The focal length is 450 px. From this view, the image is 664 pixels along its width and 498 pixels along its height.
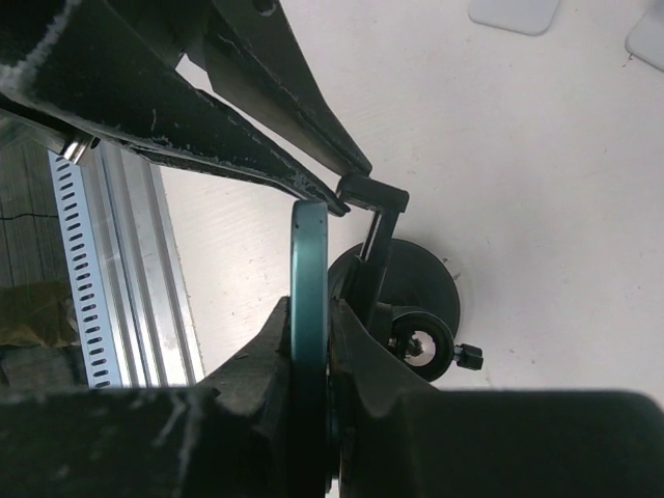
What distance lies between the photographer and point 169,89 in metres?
0.099

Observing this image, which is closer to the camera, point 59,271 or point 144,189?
point 144,189

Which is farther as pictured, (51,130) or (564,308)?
(564,308)

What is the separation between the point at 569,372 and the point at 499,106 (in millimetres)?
214

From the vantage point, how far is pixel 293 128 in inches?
5.62

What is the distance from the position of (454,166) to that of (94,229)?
13.93 inches

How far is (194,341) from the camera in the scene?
0.413 meters

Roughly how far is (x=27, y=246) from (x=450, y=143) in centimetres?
153.1

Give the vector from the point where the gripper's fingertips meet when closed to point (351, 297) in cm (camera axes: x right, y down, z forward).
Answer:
(1.1, -0.2, 0.9)

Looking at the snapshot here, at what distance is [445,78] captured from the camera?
0.378 m

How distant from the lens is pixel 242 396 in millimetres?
70

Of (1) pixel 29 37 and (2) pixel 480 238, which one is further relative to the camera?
(2) pixel 480 238

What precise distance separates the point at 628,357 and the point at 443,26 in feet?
0.982

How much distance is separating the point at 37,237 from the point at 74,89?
1.633 meters

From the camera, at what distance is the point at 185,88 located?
0.102m

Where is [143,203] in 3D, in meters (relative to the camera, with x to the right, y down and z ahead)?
(-0.187, -0.045, 0.440)

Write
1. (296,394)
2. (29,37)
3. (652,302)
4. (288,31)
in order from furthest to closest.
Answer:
(652,302)
(288,31)
(296,394)
(29,37)

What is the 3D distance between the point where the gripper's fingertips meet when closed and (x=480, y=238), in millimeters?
245

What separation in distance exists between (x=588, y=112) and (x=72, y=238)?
48.9 cm

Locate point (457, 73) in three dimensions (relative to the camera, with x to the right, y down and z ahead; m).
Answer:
(0.104, -0.147, 0.376)

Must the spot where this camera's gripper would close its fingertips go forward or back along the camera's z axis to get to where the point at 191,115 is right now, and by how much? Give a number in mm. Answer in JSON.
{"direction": "back", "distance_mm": 42}

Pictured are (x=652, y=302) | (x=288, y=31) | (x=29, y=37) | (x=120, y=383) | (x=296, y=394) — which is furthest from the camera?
(x=120, y=383)

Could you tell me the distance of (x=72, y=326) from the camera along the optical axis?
987 mm

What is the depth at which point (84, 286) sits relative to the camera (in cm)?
44.8

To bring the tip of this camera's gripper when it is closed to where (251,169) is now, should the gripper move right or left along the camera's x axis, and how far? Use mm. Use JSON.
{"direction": "left", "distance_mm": 19}

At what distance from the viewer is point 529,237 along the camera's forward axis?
351mm

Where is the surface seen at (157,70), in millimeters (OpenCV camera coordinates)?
(-37, -38, 93)
